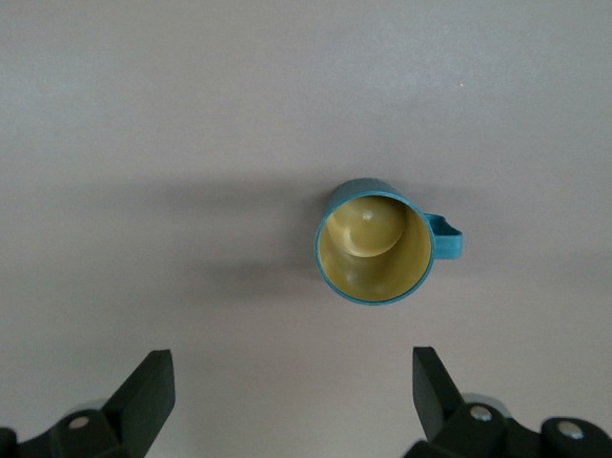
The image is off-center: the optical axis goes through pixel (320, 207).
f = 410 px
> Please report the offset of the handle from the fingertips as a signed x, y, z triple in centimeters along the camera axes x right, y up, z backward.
10.0, 3.9, -12.2
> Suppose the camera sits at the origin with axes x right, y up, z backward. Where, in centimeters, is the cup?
5.4, -3.6, -37.0
